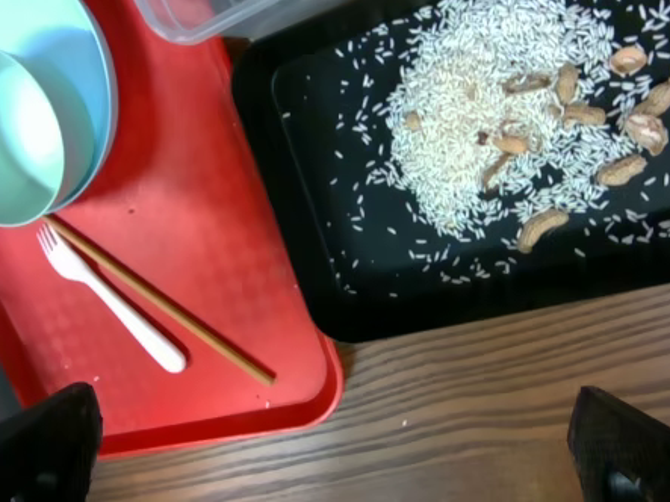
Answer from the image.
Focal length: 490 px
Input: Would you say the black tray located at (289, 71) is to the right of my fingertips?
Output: no
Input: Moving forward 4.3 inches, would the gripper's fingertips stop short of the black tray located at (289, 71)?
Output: yes
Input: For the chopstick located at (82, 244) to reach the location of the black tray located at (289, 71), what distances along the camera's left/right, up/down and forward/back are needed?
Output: 6.5 inches right / 4.3 inches up / 2.7 inches back
